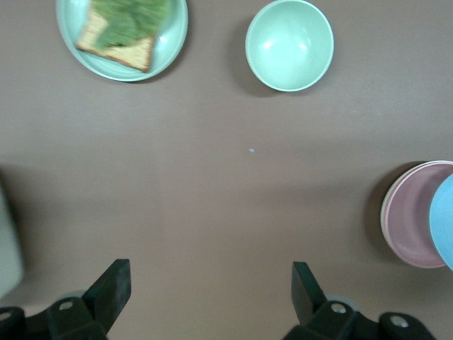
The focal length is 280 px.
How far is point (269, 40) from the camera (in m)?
0.453
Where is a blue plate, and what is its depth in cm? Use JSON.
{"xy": [71, 10], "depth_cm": 43.4}
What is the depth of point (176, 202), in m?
0.509
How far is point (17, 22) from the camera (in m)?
0.449
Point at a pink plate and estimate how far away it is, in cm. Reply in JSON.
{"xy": [405, 212], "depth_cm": 49.4}
